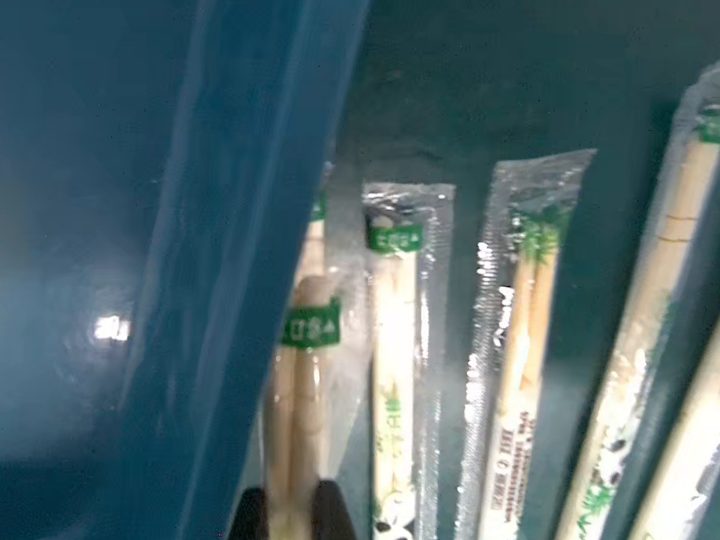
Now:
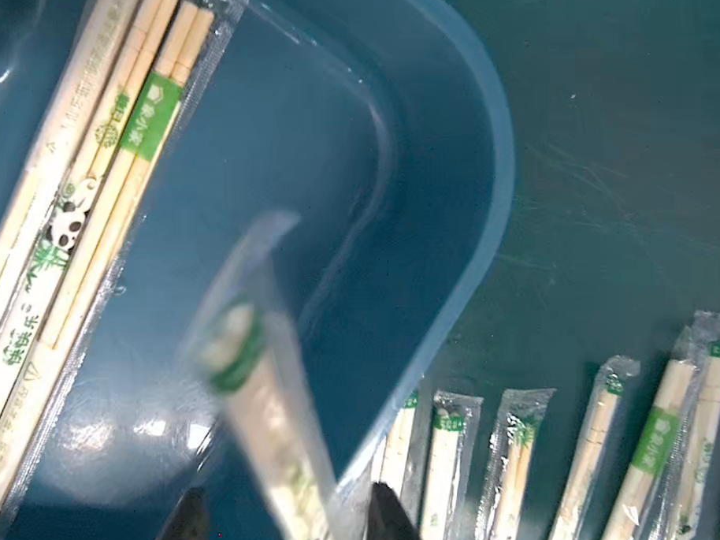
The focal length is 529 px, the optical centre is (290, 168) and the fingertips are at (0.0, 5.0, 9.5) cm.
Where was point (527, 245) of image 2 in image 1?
out of view
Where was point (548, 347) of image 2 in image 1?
[578, 74]
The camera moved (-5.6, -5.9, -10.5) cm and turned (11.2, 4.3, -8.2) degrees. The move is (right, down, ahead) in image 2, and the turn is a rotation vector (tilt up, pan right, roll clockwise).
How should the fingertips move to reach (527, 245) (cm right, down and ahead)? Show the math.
Same point in image 1: out of view, so can't triangulate
Depth by eye ~ 21.6 cm
Right of the camera ~ 9.7 cm
Down from the camera ~ 2.9 cm
Offset = (right, down, depth) - fingertips = (9.7, 2.9, 21.6) - (0.0, 5.0, 9.5) = (9.7, -2.1, 12.1) cm
Between the fingers? no
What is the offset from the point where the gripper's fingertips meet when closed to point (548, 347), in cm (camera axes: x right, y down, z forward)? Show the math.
Same point in image 1: (578, 74)
Lens distortion: small, but non-square pixels can throw off triangulation
Depth by eye ~ 22.4 cm
Right of the camera ~ 10.9 cm
Down from the camera ~ 7.1 cm
Offset = (right, down, depth) - fingertips = (10.9, 7.1, 22.4) - (0.0, 5.0, 9.5) = (10.9, 2.1, 12.9) cm
Between the fingers? no
